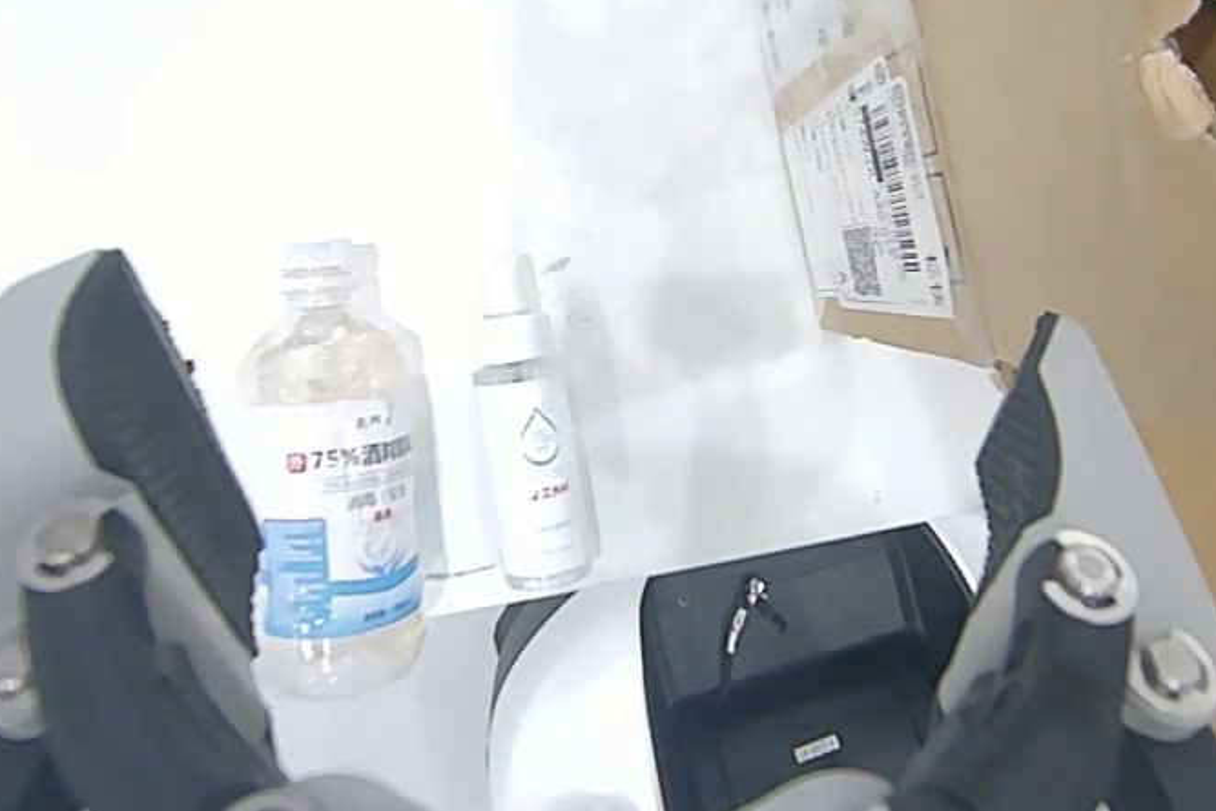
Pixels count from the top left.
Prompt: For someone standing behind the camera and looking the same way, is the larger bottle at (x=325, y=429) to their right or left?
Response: Left.

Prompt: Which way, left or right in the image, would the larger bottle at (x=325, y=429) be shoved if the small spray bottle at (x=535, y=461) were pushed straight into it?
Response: Left.

